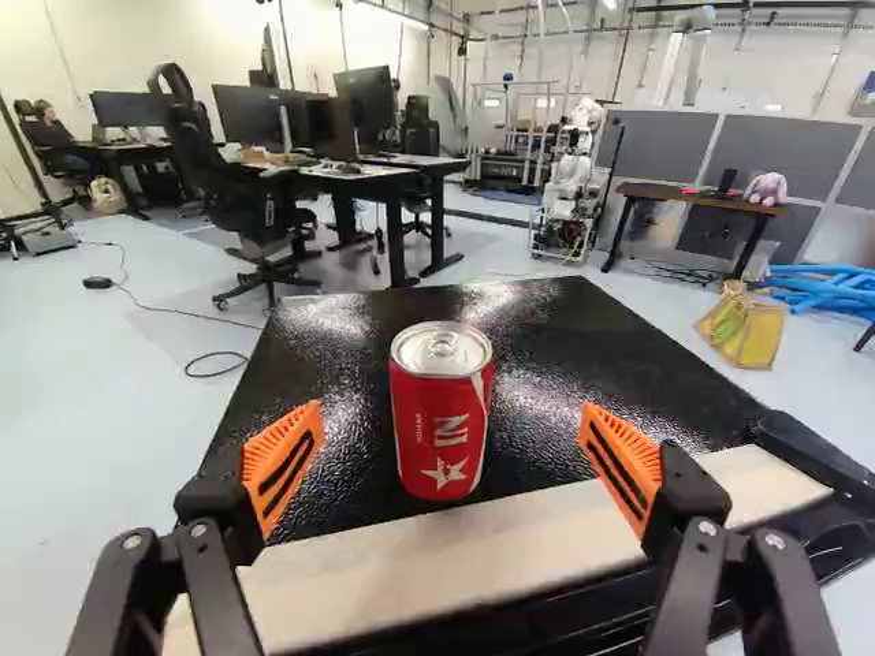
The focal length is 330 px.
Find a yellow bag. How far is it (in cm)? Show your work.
Position in the image: (745, 330)
Edge pixels: (724, 359), (759, 300)
Size in pixels = √((759 - 724)² + (359 - 300)²) = 69 px
True size ≈ 33.5 cm
Depth = focal length × true size / size in pixels = 330 × 33.5 / 69 = 160.2 cm
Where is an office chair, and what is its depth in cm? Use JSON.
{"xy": [226, 185], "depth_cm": 156.8}
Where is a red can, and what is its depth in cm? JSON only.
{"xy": [440, 417], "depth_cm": 17.2}
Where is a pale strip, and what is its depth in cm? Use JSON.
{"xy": [451, 558], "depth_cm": 18.2}
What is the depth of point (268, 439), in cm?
14.5
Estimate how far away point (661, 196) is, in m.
2.350
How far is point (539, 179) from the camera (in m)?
5.119
